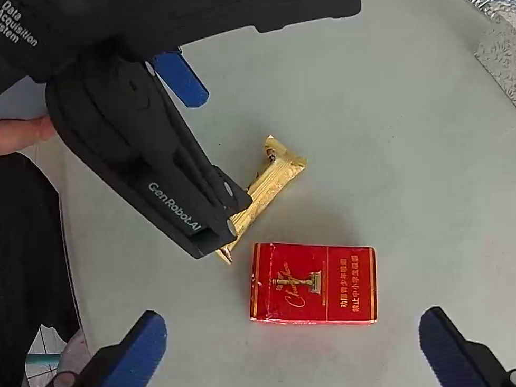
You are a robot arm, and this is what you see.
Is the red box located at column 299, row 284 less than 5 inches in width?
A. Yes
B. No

A.

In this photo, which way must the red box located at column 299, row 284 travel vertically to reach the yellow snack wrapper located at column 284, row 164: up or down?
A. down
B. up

B.

